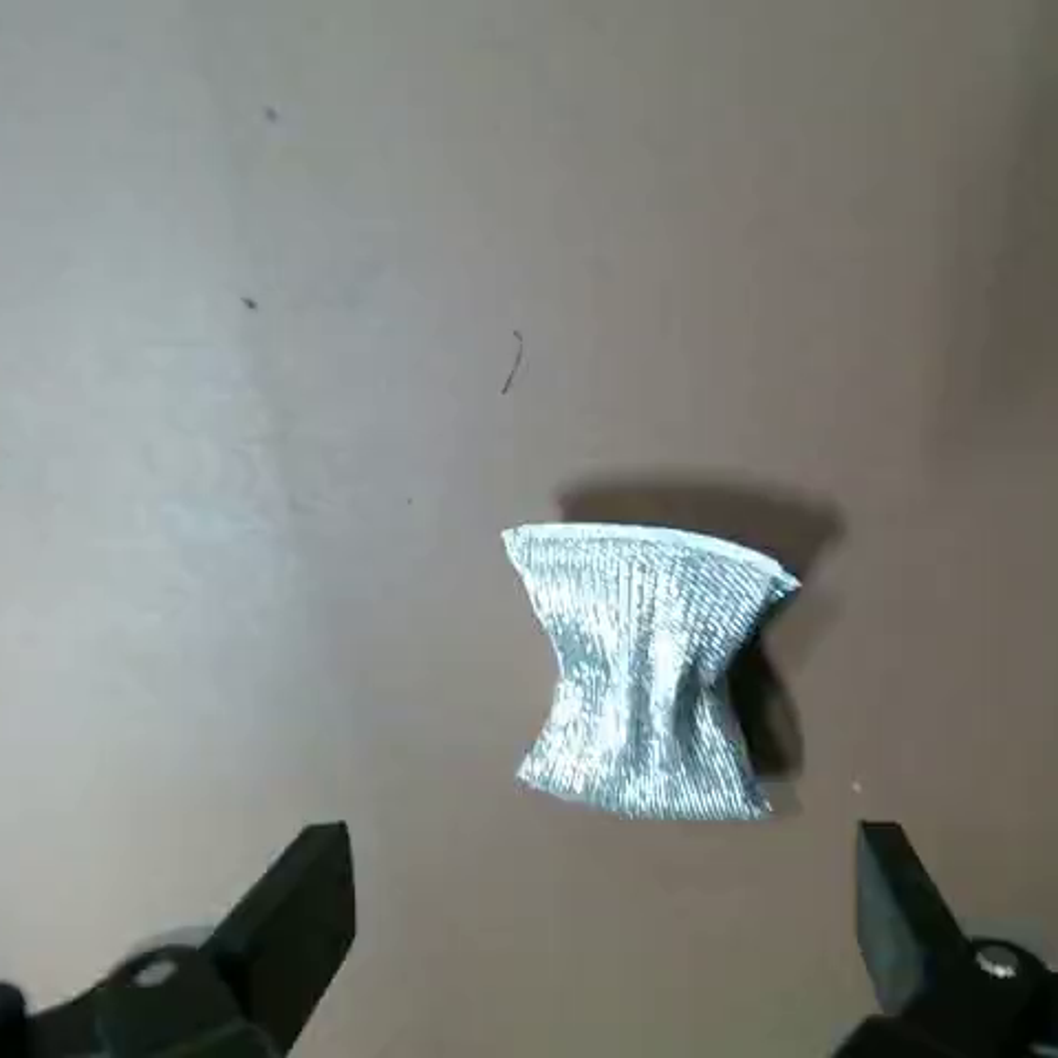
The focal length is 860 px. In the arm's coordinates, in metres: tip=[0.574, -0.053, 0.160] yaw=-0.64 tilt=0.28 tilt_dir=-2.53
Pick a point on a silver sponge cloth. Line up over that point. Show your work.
Silver sponge cloth: pixel (646, 611)
Going straight down, the gripper lands at: (670, 539)
Offset right in the image ≈ -0.008 m
Offset up in the image ≈ -0.027 m
Image right, in the arm's axes = (cos(yaw), sin(yaw)) = (cos(-0.64), sin(-0.64)) = (0.802, -0.597)
Image up, in the arm's axes = (-sin(yaw), cos(yaw)) = (0.597, 0.802)
Move = offset right * image right + offset up * image up = -0.008 * (0.802, -0.597) + (-0.027) * (0.597, 0.802) = (-0.023, -0.017) m
Goal = tip + move = (0.574, -0.053) + (-0.023, -0.017) = (0.551, -0.070) m
Length of the move = sqrt((-0.023)^2 + (-0.017)^2) = 0.029 m
Already lined up (within 0.02 m)? 0.029 >= 0.02, so no
